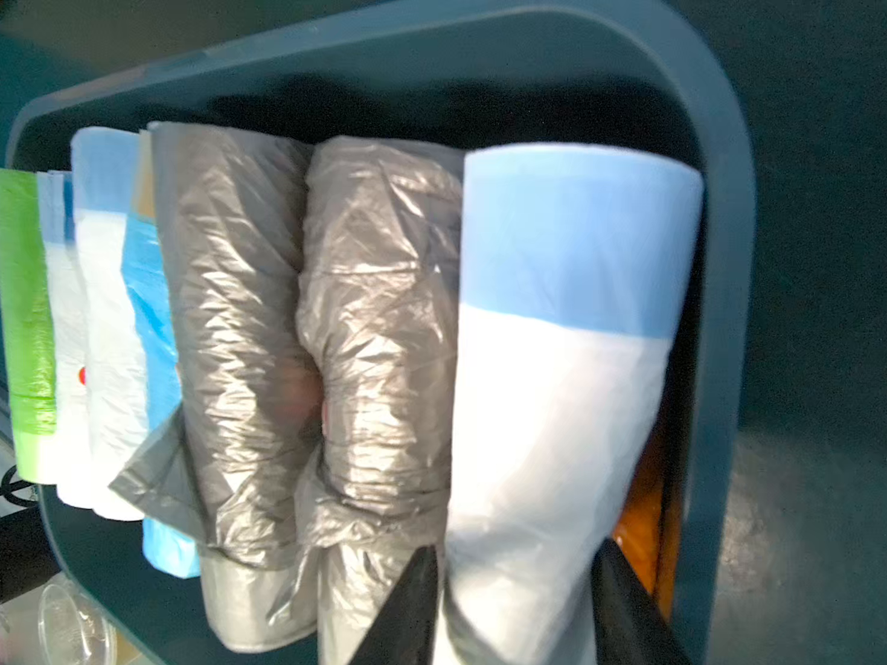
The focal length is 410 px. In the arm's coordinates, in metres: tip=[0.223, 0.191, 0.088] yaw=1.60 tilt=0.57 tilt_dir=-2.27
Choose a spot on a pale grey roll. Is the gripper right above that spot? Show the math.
Pale grey roll: at (377, 315)
Where the gripper would land: (515, 582)
Offset right in the picture: about -0.033 m
Offset up in the picture: about 0.057 m
Picture right, in the arm's axes = (cos(yaw), sin(yaw)) = (cos(1.60), sin(1.60)) = (-0.029, 1.000)
Picture up, in the arm's axes = (-sin(yaw), cos(yaw)) = (-1.000, -0.029)
Move = offset right * picture right + offset up * picture up = -0.033 * (-0.029, 1.000) + 0.057 * (-1.000, -0.029) = (-0.056, -0.035) m
Goal = tip + move = (0.223, 0.191) + (-0.056, -0.035) = (0.167, 0.156) m
Distance to move = sqrt((-0.056)^2 + (-0.035)^2) = 0.066 m
Lined up (within 0.02 m)? 0.066 >= 0.02, so no
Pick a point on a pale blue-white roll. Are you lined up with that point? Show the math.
Pale blue-white roll: at (578, 235)
Where the gripper would land: (515, 582)
Offset right in the picture: about 0.016 m
Offset up in the picture: about 0.072 m
Picture right, in the arm's axes = (cos(yaw), sin(yaw)) = (cos(1.60), sin(1.60)) = (-0.029, 1.000)
Picture up, in the arm's axes = (-sin(yaw), cos(yaw)) = (-1.000, -0.029)
Move = offset right * picture right + offset up * picture up = 0.016 * (-0.029, 1.000) + 0.072 * (-1.000, -0.029) = (-0.072, 0.014) m
Goal = tip + move = (0.223, 0.191) + (-0.072, 0.014) = (0.151, 0.205) m
Distance to move = sqrt((-0.072)^2 + 0.014^2) = 0.073 m
Lined up (within 0.02 m)? 0.073 >= 0.02, so no
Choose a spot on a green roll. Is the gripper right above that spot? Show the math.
Green roll: at (19, 250)
Where the gripper would land: (515, 582)
Offset right in the picture: about -0.246 m
Offset up in the picture: about 0.082 m
Picture right, in the arm's axes = (cos(yaw), sin(yaw)) = (cos(1.60), sin(1.60)) = (-0.029, 1.000)
Picture up, in the arm's axes = (-sin(yaw), cos(yaw)) = (-1.000, -0.029)
Move = offset right * picture right + offset up * picture up = -0.246 * (-0.029, 1.000) + 0.082 * (-1.000, -0.029) = (-0.075, -0.248) m
Goal = tip + move = (0.223, 0.191) + (-0.075, -0.248) = (0.148, -0.057) m
Distance to move = sqrt((-0.075)^2 + (-0.248)^2) = 0.259 m
Lined up (within 0.02 m)? 0.259 >= 0.02, so no
